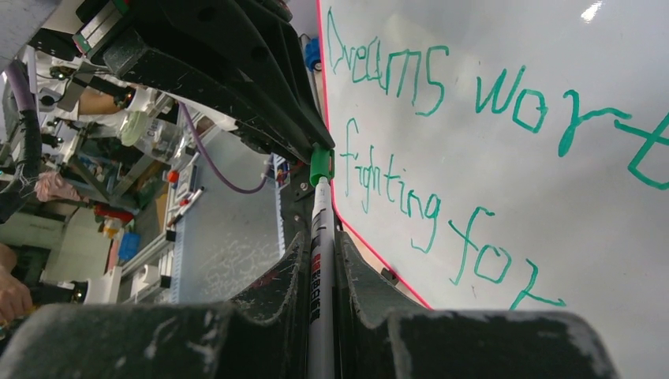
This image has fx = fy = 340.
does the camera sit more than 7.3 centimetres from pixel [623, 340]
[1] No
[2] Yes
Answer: 2
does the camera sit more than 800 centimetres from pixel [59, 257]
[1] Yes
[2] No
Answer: 2
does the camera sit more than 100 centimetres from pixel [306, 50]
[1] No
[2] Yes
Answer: 1
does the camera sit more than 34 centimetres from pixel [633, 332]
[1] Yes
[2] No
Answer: 2
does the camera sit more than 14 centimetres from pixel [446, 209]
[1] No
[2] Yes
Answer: 2
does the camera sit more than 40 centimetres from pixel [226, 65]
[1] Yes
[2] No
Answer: 2
